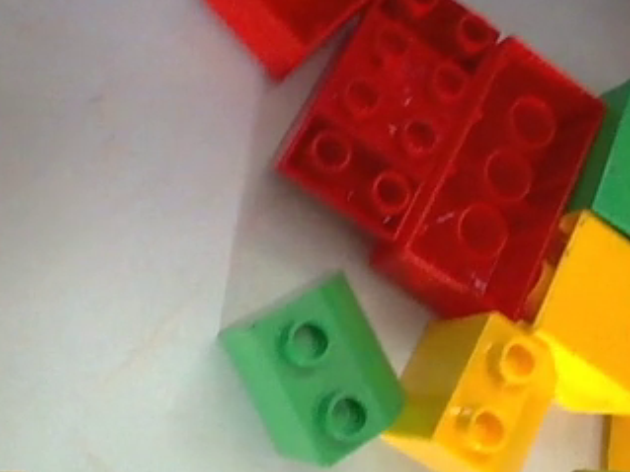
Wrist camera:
Suppose the yellow block near [476, 378] is pushed on its left side, camera view. Does it slide toward the green block near [318, 378]? No.
If this image were shown on a transparent display and viewed from its front, is the yellow block near [476, 378] to the right or left of the green block near [318, 378]? Right.
